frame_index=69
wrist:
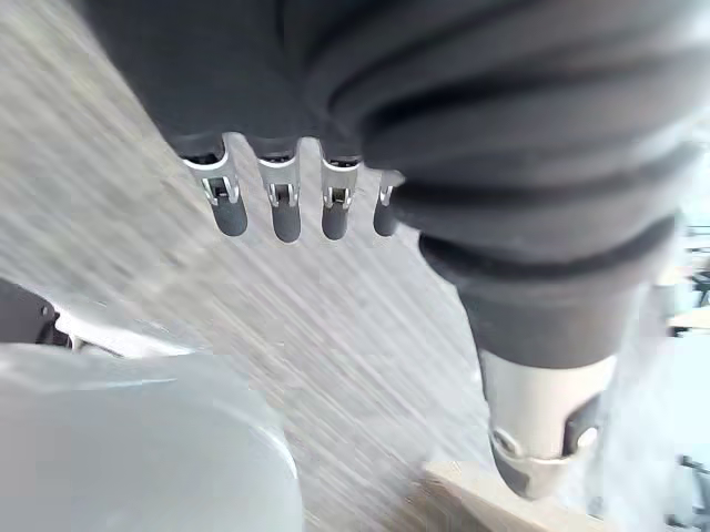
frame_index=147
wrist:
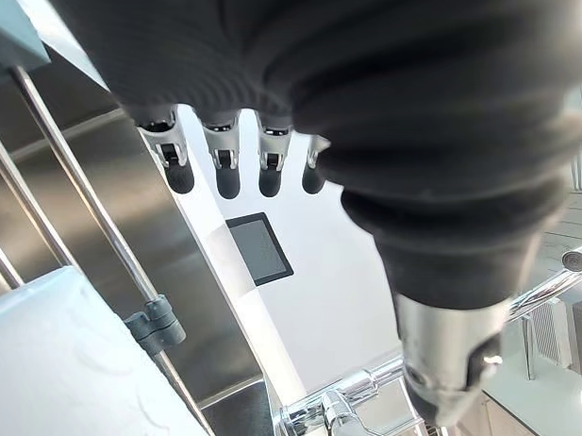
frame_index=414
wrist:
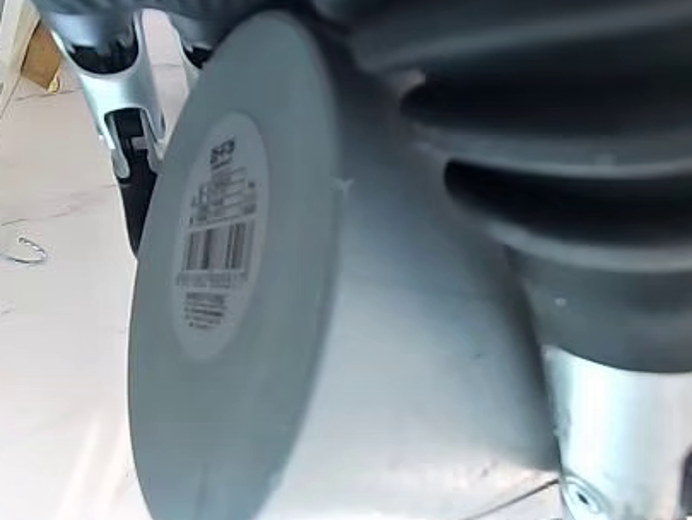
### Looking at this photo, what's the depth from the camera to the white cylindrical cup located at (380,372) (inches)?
Around 2.7 inches.

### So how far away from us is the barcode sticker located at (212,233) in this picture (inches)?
Around 3.5 inches.

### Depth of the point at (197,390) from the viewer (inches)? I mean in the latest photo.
It's 3.5 inches away.

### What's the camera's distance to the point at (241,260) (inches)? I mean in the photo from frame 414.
It's 3.2 inches away.

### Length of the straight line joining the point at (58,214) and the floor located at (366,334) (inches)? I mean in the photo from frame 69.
It's about 22.7 inches.

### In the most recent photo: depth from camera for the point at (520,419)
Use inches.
The camera is 3.2 inches from the point at (520,419).

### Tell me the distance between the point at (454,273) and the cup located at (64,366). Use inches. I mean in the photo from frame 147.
6.7 inches

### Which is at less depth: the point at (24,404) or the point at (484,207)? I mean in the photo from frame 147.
The closer one is the point at (484,207).

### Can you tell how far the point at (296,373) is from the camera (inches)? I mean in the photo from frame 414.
It's roughly 2.7 inches from the lens.

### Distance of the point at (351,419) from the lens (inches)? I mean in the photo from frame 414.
About 2.7 inches.

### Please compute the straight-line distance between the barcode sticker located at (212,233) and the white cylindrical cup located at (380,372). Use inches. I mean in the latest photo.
1.6 inches or so.

